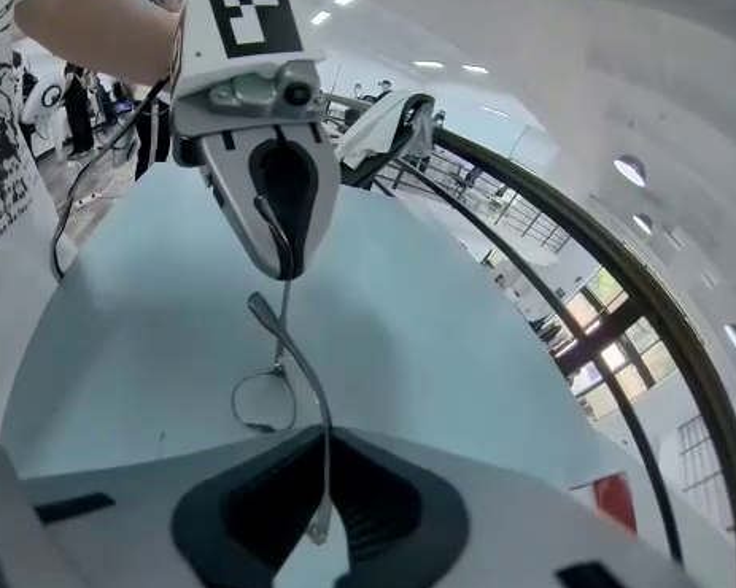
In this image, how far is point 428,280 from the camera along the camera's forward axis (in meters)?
0.456

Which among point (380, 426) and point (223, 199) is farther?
point (380, 426)

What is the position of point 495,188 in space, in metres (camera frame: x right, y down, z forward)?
(2.744, -2.263, 4.761)

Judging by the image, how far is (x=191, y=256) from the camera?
0.266m

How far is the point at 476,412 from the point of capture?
0.275 meters

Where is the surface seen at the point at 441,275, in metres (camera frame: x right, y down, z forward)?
(0.151, -0.038, 0.493)

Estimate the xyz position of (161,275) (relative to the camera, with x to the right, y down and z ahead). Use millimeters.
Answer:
(-245, -27, 225)

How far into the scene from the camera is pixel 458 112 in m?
4.668

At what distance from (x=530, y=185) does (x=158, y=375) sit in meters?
0.956

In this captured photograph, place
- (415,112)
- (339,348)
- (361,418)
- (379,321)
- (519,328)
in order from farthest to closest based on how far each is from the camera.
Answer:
(415,112) → (519,328) → (379,321) → (339,348) → (361,418)

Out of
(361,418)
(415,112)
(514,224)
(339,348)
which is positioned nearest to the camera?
(361,418)

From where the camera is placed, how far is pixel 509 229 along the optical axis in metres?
4.878

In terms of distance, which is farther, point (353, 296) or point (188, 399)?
point (353, 296)

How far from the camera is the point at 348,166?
0.908 metres

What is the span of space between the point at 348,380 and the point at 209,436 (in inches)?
5.59

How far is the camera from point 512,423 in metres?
0.285

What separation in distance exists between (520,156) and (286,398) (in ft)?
20.112

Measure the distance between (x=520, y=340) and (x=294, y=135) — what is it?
0.511 m

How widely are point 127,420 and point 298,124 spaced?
0.872 feet

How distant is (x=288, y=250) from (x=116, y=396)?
7.63 inches

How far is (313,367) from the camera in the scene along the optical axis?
23.2 cm

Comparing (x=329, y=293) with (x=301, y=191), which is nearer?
(x=301, y=191)

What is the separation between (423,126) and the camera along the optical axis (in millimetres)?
879
